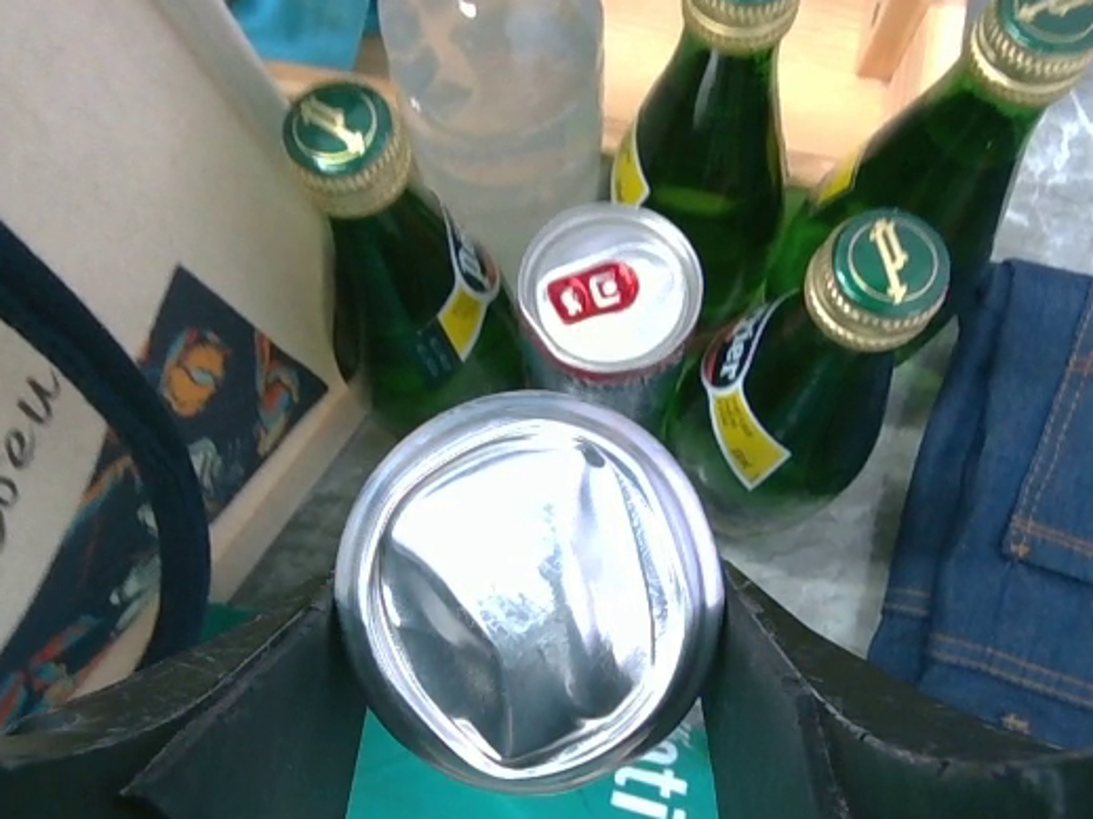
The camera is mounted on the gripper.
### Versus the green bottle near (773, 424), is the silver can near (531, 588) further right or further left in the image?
left

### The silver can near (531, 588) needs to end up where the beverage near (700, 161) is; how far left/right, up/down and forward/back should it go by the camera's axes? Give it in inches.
right 2in, up 4in, forward 5in

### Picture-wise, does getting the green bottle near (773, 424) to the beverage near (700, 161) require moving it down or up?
up

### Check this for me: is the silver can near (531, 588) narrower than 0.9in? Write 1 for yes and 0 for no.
0

